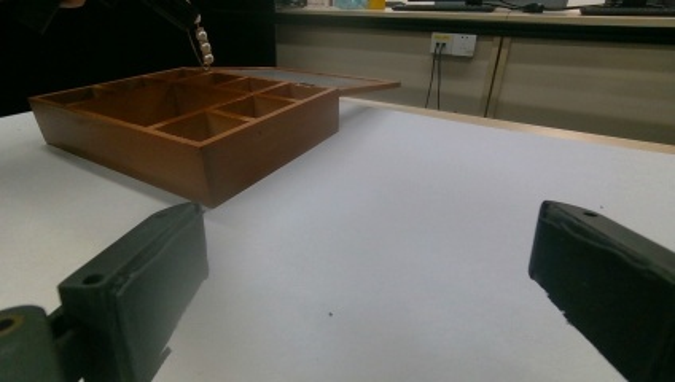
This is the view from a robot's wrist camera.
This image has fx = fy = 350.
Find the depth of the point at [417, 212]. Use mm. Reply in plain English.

In camera coordinates, the point at [417, 212] has a depth of 255 millimeters.

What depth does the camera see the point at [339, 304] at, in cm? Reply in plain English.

Along the camera's viewing axis, the point at [339, 304] is 18.1 centimeters out.

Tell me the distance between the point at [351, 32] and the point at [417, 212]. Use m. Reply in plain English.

A straight line from the point at [351, 32] to the point at [417, 212] would be 1.481 meters long.

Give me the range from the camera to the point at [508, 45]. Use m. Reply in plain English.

The camera is separated from the point at [508, 45] by 1.292 meters.

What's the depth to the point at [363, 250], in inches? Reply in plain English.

The camera sees the point at [363, 250] at a depth of 8.6 inches.

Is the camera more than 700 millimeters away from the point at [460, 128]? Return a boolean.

False

